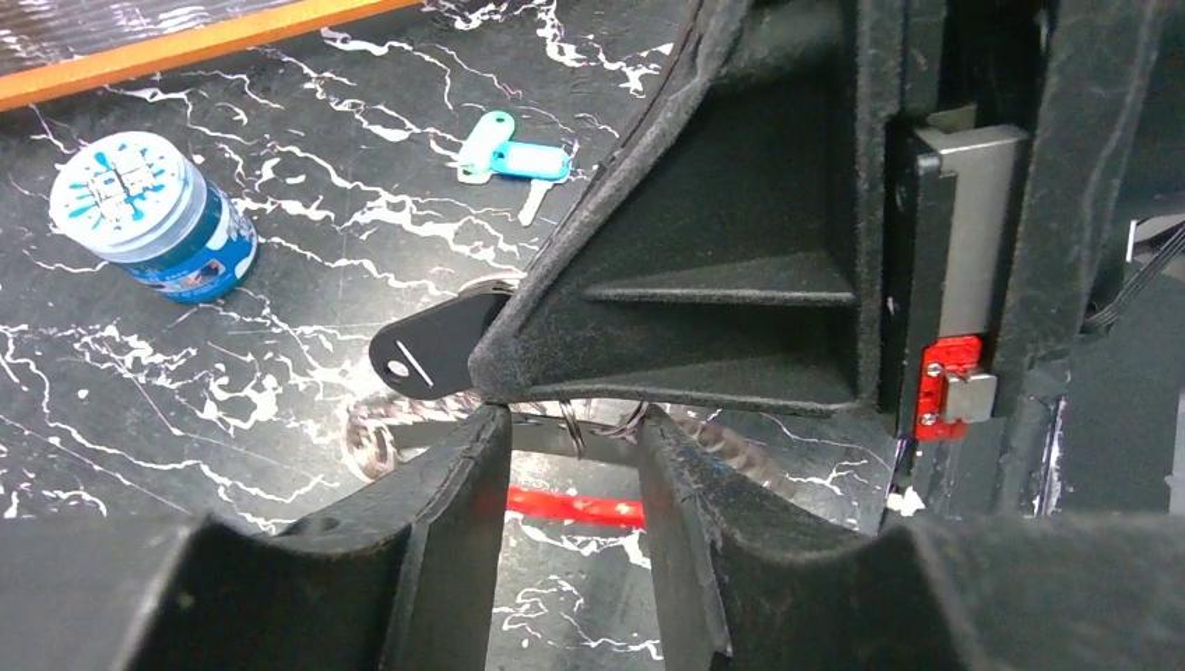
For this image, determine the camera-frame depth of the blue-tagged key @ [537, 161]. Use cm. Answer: I'd estimate 36.1 cm.
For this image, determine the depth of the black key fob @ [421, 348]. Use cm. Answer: I'd estimate 13.8 cm.
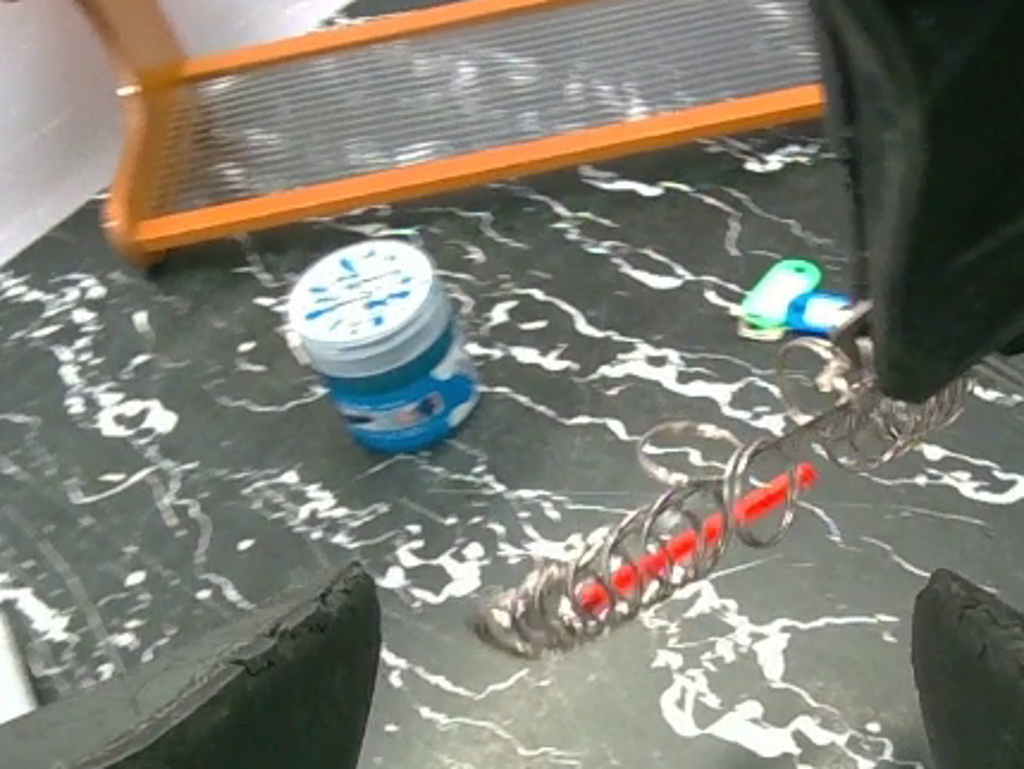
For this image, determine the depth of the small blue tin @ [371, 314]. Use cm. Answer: I'd estimate 41.7 cm.
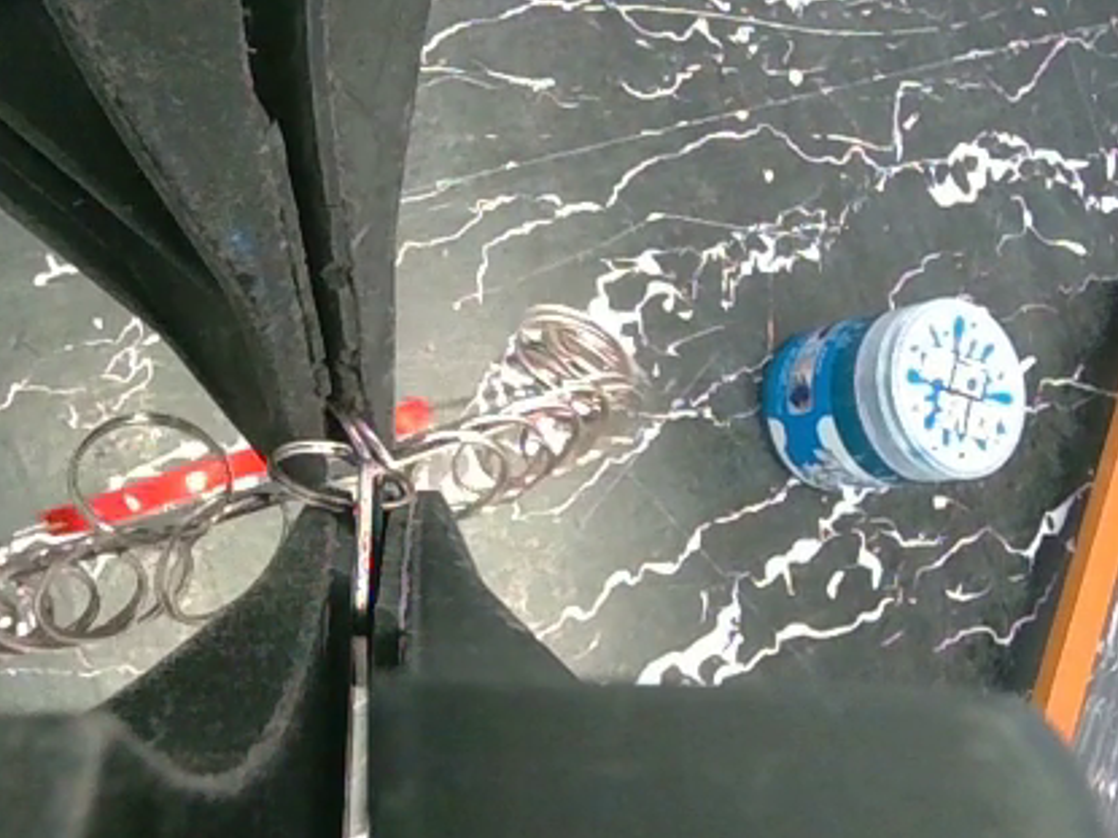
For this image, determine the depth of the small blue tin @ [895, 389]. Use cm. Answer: I'd estimate 39.5 cm.
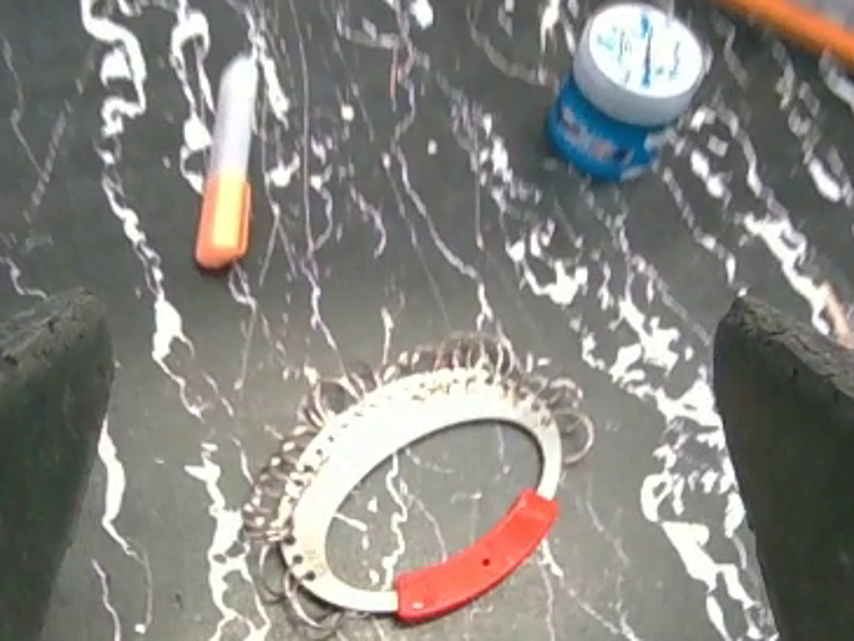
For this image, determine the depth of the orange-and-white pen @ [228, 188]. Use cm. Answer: I'd estimate 47.7 cm.
